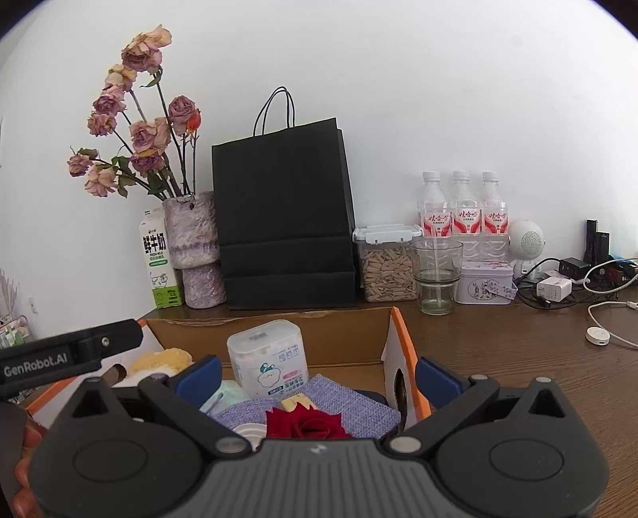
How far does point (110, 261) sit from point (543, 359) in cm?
105.2

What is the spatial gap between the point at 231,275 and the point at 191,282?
106 millimetres

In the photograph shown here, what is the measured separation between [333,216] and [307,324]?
22.3 centimetres

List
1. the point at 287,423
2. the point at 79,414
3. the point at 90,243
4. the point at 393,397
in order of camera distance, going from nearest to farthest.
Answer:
the point at 79,414 → the point at 287,423 → the point at 393,397 → the point at 90,243

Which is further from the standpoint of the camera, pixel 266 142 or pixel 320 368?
pixel 266 142

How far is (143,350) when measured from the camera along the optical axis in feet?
1.081

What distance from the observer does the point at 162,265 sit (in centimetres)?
60.3

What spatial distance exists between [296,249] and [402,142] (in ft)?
0.978

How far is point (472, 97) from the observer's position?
449mm

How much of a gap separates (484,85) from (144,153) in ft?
2.200

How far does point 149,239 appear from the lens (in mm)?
586

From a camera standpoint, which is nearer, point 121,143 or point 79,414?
point 79,414

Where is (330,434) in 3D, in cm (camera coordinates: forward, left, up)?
(15.1, -0.6, -8.2)

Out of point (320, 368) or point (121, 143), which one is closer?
point (320, 368)

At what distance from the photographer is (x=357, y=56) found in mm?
470

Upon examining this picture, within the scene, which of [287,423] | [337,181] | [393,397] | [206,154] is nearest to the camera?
[287,423]

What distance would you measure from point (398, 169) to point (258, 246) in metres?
0.308

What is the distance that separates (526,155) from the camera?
46.0 cm

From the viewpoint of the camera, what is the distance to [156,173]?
1.735ft

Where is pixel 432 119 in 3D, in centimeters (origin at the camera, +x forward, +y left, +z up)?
(48.6, -22.2, 33.2)

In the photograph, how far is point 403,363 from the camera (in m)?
0.228

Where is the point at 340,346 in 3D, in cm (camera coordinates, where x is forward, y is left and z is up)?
(32.6, -2.3, -6.5)

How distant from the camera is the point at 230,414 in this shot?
19.7 centimetres
